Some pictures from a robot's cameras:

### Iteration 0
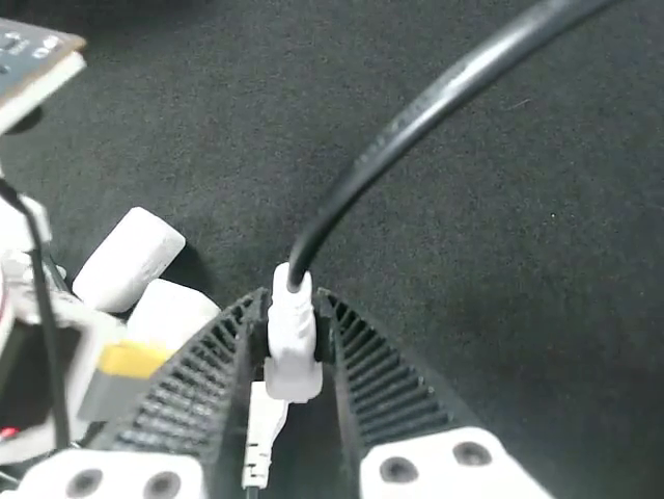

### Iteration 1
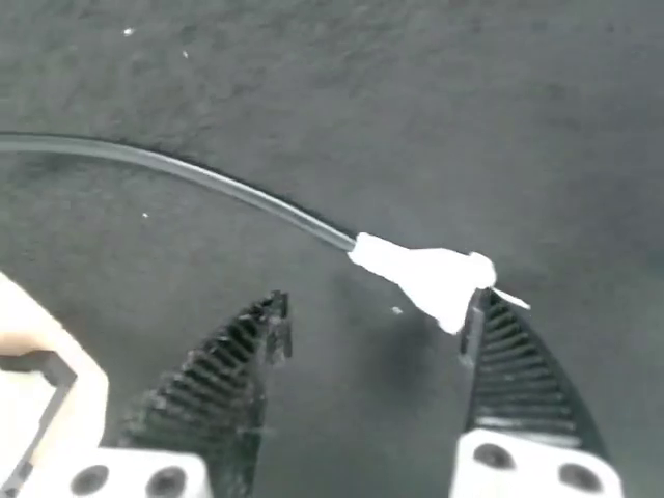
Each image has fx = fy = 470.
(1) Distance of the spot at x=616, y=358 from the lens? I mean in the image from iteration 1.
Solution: The depth is 17.0 centimetres.
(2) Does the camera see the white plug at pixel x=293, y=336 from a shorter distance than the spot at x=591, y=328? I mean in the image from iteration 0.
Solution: yes
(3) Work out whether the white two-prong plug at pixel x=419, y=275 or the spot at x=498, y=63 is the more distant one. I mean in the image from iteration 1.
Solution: The white two-prong plug at pixel x=419, y=275 is further.
